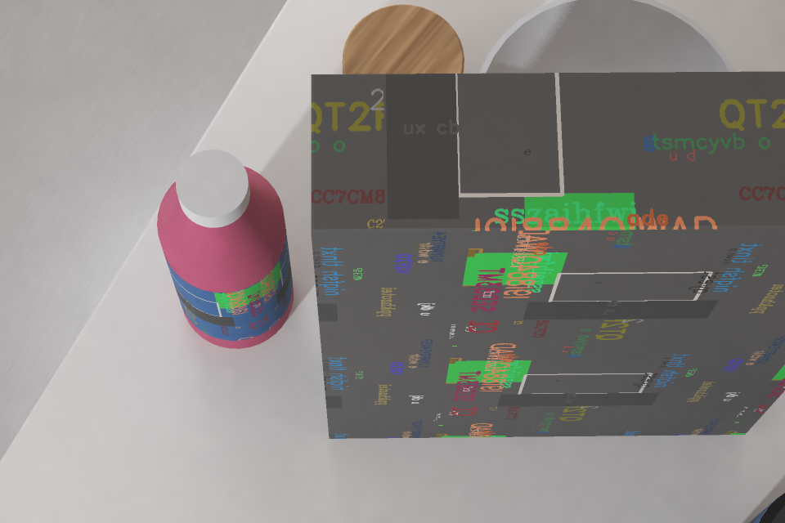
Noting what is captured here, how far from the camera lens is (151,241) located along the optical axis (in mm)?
905

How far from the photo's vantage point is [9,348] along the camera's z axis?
1.775 metres

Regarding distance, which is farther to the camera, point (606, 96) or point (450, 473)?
point (450, 473)

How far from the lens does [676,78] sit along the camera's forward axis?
0.602 meters

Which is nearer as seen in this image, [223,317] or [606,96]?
[606,96]

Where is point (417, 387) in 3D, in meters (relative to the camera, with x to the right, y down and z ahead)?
(0.011, 0.054, 0.781)

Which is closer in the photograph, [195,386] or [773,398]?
[773,398]

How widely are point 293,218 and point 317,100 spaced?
31.5cm

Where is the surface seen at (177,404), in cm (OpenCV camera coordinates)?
(-10.4, 6.9, 88.0)

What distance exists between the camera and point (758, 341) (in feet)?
2.351

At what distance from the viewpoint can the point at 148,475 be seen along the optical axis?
86.9 centimetres

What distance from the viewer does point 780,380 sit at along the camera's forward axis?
2.550 ft

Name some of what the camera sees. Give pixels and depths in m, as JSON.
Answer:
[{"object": "bottle", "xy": [226, 250], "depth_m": 0.772}]

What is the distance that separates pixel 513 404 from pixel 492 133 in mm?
242

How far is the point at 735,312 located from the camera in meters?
0.678

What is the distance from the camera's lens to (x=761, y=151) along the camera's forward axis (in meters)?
0.594

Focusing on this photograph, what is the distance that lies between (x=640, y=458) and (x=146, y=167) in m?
1.048

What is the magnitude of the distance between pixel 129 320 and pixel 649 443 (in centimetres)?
26.1
